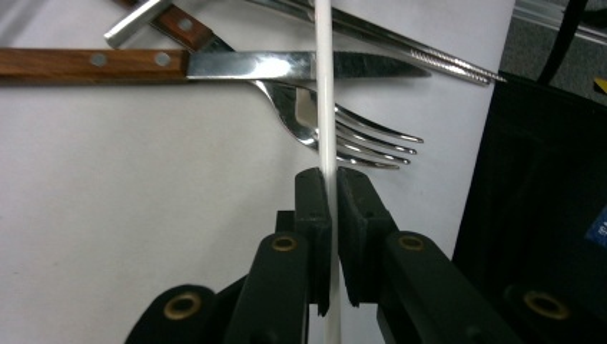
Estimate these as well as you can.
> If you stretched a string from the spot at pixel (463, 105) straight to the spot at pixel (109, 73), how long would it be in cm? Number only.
15.9
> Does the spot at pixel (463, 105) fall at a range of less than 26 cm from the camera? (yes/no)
Yes.
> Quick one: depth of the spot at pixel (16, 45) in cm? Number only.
14.5
